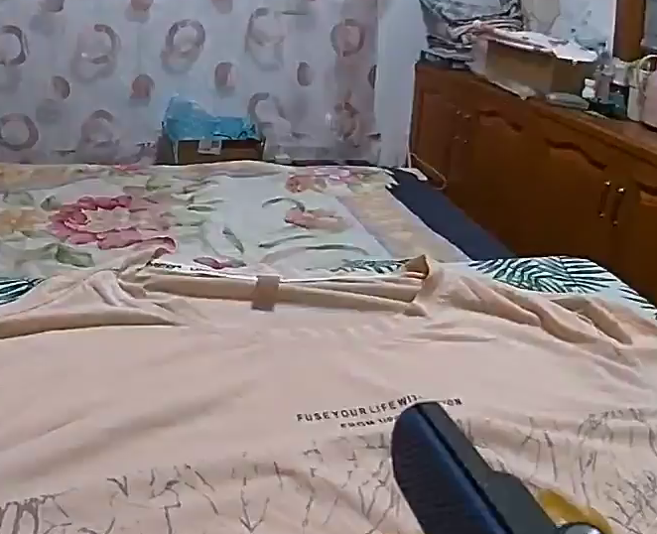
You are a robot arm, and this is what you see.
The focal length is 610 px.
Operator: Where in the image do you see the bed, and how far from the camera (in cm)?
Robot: (148, 218), 121 cm
